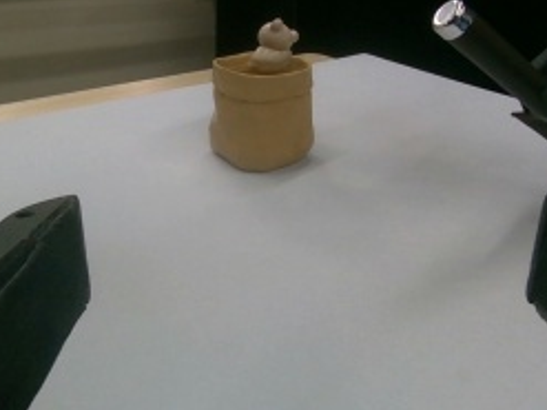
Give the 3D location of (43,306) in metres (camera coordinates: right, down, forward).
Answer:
(-0.037, 0.016, 0.077)

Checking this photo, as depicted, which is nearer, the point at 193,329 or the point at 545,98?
the point at 193,329

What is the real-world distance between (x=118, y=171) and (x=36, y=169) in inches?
2.34

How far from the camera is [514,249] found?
318 millimetres

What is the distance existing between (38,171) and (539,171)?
40.8cm

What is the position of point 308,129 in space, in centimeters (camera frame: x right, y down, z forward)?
(2.8, -6.1, 38.5)

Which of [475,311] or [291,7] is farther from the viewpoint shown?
[291,7]

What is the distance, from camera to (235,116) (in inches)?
13.76

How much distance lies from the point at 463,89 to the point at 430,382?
47.5cm

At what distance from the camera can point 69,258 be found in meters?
0.086

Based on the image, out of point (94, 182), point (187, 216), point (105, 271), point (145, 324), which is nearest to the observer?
point (145, 324)

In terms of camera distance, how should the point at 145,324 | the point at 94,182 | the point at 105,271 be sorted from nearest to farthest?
the point at 145,324
the point at 105,271
the point at 94,182

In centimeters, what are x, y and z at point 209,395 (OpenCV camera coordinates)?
(-2.7, 7.9, 20.3)

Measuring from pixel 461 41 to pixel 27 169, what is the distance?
30.1 cm

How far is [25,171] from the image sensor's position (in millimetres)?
341

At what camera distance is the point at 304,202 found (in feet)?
1.123

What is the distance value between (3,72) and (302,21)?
905 millimetres

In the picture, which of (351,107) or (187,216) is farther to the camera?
(351,107)

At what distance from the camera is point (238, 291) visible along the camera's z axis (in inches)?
10.15

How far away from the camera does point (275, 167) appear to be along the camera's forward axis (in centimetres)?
37.5

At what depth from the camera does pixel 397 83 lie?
1.988 ft

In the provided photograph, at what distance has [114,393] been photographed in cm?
19.8

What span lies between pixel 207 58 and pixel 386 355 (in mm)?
1769
